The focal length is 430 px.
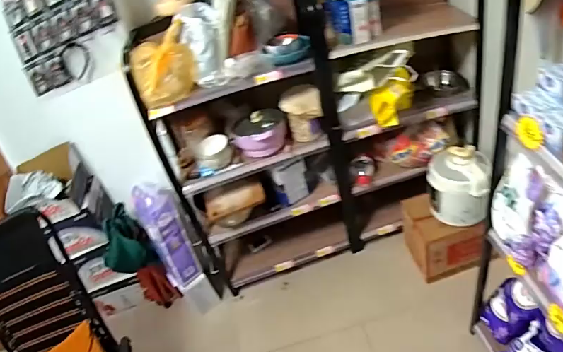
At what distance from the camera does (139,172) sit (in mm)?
1809

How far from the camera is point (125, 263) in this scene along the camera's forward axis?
1.92 metres

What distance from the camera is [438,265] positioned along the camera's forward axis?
6.137 feet

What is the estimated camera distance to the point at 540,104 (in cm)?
88.4

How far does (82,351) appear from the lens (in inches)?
52.96

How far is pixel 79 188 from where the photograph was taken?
1.92 metres

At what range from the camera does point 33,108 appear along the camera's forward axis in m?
2.43
